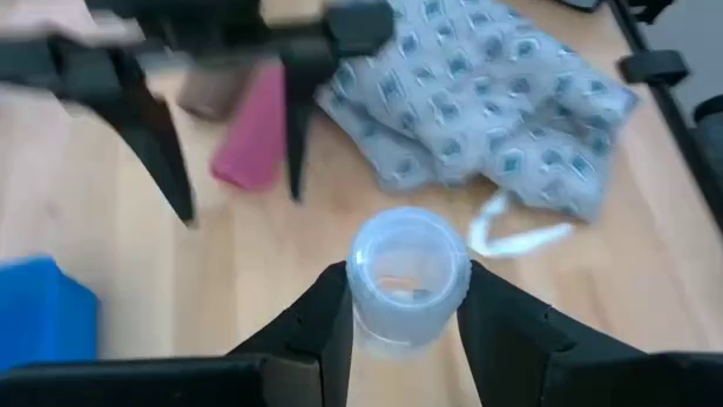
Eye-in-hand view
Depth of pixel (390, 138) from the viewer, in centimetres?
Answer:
Maybe 28.8 cm.
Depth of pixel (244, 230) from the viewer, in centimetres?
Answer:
Maybe 29.6 cm.
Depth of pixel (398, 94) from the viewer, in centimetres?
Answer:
Maybe 27.0 cm.
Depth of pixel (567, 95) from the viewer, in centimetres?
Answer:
Maybe 27.1 cm.
